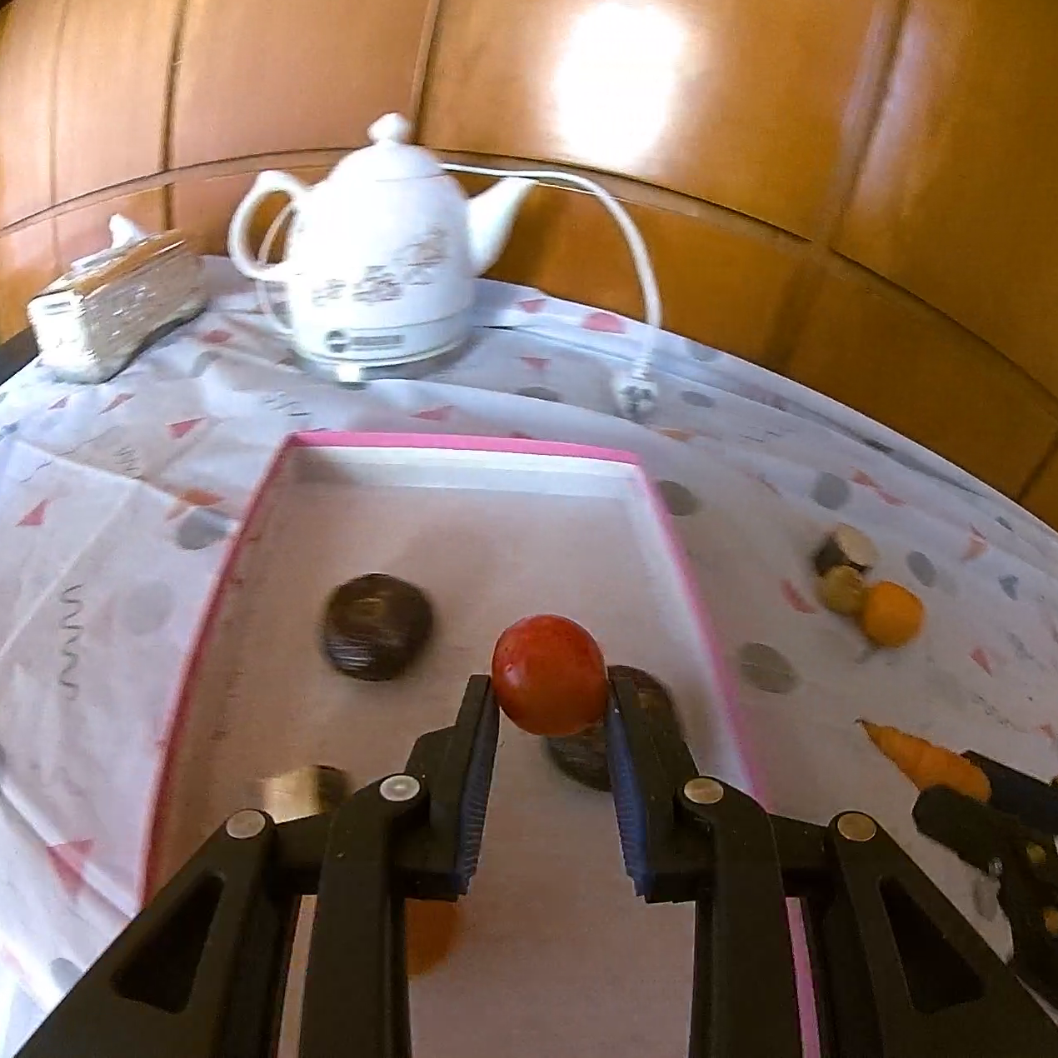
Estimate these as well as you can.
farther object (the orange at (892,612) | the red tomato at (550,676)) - The orange
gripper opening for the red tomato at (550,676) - 26 millimetres
